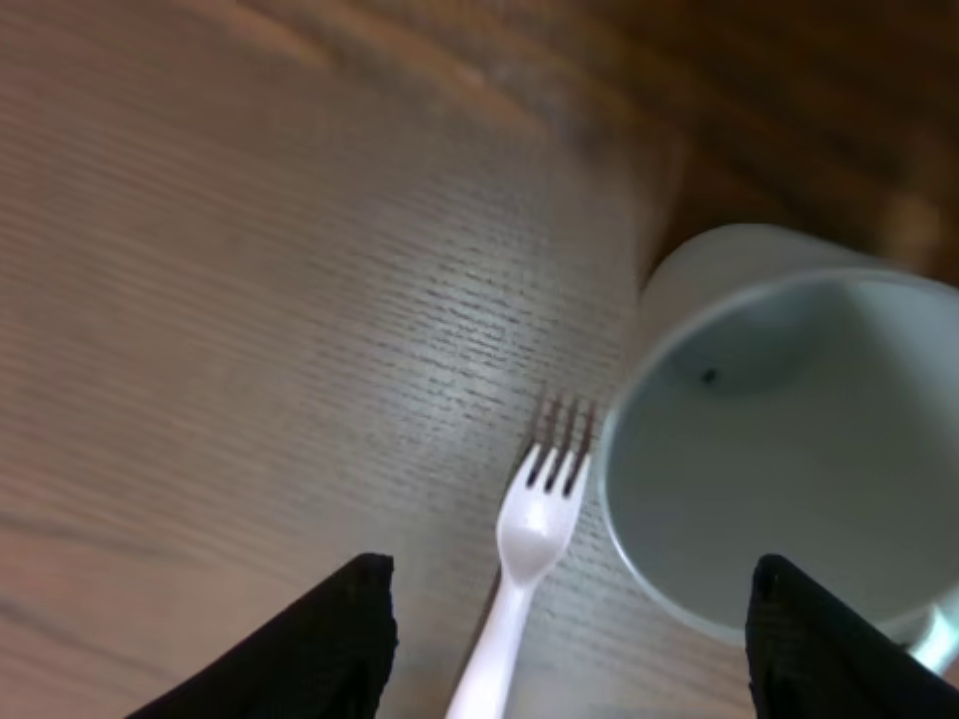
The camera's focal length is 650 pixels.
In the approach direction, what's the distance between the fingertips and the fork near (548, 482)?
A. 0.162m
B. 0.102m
B. 0.102m

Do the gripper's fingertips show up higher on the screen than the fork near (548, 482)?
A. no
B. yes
A. no

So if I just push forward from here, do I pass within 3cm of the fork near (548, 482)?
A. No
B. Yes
A. No

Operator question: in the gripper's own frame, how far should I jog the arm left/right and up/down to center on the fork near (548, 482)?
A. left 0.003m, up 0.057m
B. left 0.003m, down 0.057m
B. left 0.003m, down 0.057m

